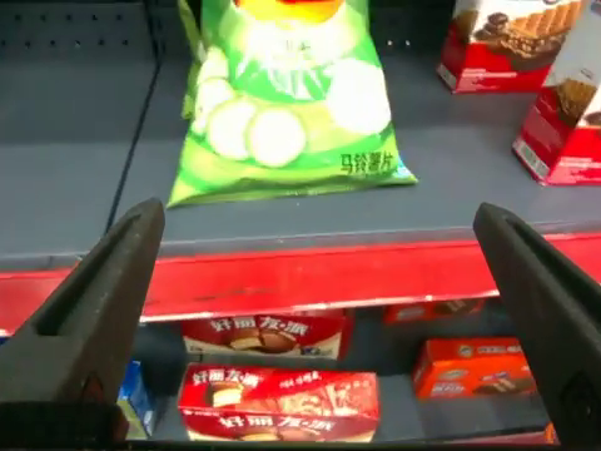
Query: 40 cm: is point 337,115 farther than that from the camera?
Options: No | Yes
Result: No
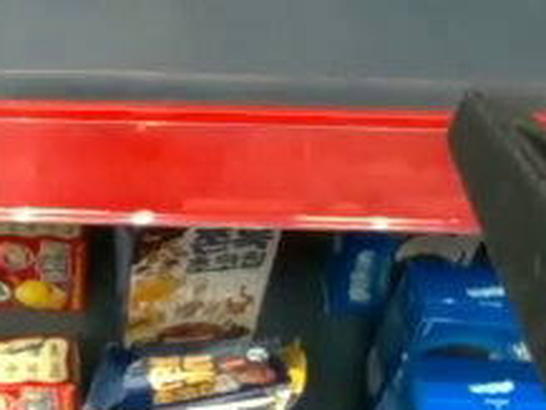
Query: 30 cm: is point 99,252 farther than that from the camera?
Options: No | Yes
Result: Yes
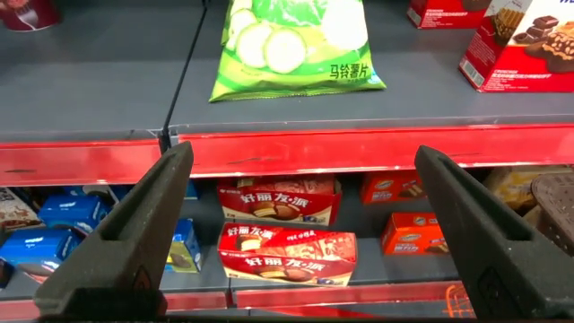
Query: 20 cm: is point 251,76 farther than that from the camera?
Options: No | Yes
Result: Yes
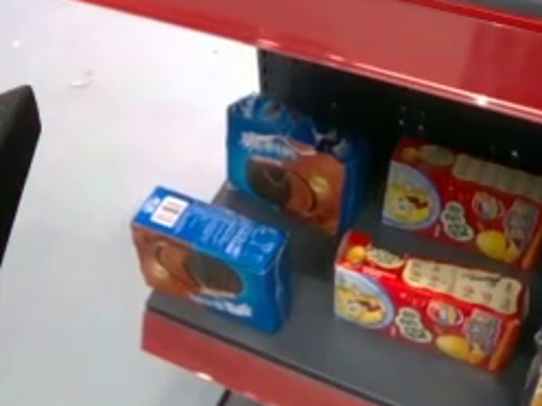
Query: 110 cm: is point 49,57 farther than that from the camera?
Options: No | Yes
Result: Yes
